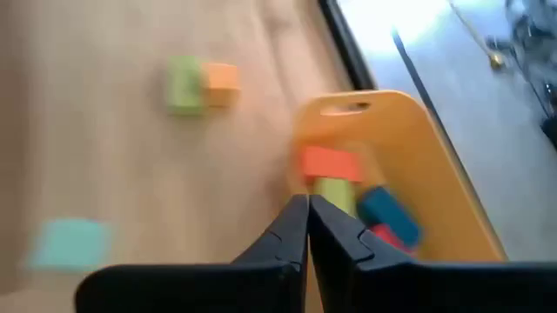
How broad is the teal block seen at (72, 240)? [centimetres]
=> 3.0 centimetres
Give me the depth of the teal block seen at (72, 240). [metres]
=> 0.171 metres
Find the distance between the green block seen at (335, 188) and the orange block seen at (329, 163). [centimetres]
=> 2.4 centimetres
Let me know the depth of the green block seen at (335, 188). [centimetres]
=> 24.5 centimetres
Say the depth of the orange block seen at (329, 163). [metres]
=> 0.257 metres
